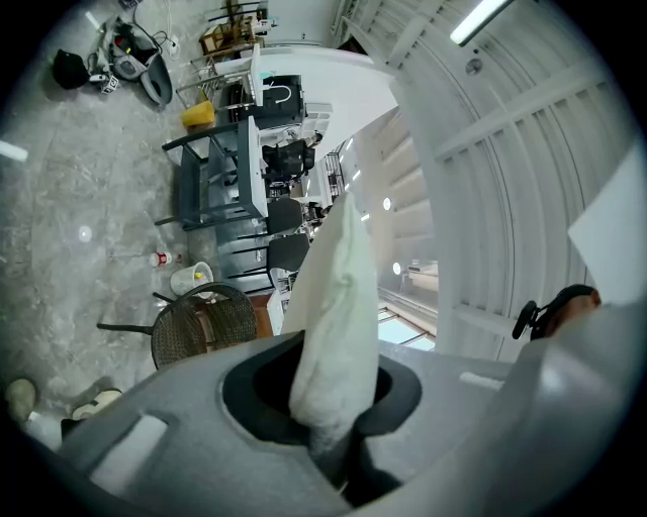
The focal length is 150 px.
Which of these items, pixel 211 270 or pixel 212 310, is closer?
pixel 212 310

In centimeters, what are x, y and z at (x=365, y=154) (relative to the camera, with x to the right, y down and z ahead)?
(192.8, -448.5, 585.4)

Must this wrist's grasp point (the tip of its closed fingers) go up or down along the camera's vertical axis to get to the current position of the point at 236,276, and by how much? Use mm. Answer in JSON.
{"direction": "down", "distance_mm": 130}

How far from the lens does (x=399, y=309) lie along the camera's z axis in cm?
519.9

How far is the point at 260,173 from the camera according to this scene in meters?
1.124

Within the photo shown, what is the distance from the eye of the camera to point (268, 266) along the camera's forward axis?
53.03 inches

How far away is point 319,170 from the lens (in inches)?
247.41

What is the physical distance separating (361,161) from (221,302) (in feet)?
23.397

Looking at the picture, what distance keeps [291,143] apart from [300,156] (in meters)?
0.228

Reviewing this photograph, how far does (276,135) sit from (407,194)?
15.355 ft

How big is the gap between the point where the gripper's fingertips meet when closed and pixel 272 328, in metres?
0.963

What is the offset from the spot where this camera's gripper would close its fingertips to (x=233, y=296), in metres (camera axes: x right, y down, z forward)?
(-0.486, 0.162, 0.636)

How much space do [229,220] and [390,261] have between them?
6.363m

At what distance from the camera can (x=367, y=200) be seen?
6510 millimetres

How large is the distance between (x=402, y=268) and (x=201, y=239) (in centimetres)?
628.9

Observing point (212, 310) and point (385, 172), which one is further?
point (385, 172)

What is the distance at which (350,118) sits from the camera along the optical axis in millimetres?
3006

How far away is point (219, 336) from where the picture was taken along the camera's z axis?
0.739 metres

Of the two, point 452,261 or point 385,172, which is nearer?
point 452,261

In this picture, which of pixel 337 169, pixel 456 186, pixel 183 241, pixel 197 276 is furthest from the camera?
pixel 337 169

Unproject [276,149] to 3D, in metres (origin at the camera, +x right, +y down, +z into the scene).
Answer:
(-0.553, -1.317, 1.615)

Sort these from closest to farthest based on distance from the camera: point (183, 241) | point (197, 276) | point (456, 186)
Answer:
point (197, 276)
point (183, 241)
point (456, 186)

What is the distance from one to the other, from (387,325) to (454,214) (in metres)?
4.661

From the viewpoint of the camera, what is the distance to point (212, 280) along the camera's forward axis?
1.105m

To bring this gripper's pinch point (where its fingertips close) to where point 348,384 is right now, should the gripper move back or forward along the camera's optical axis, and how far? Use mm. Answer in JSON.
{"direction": "back", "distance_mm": 50}

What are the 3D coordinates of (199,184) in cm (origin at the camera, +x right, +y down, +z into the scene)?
(-113.1, -67.5, 111.8)

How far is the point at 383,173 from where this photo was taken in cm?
602.7
